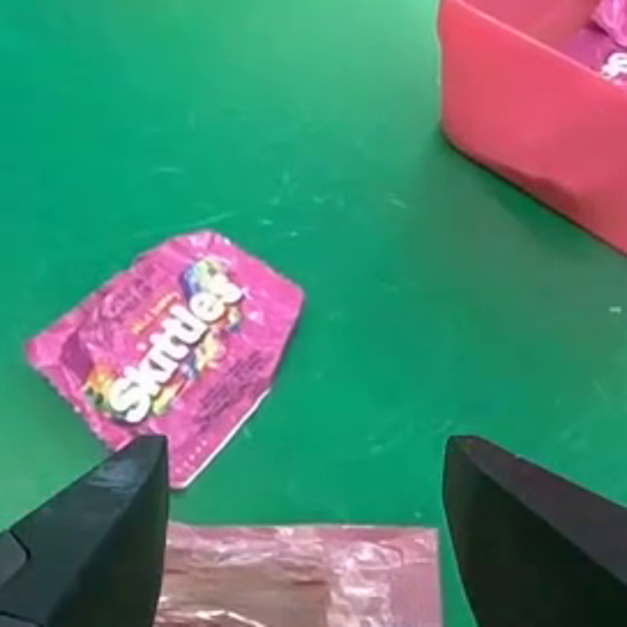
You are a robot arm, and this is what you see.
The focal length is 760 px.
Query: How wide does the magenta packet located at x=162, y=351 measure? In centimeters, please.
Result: ~7.9 cm
